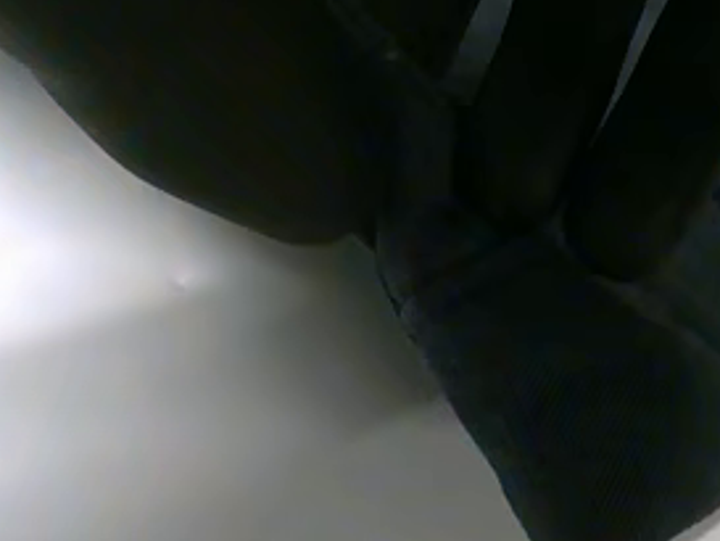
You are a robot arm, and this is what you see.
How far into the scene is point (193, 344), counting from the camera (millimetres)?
About 169 millimetres from the camera.
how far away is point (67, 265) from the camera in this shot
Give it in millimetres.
Maybe 171 millimetres.
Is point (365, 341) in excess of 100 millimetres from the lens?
yes
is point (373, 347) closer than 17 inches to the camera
yes
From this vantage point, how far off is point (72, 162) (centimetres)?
About 18 centimetres from the camera.
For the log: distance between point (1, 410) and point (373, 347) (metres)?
Around 0.06 metres, point to point.
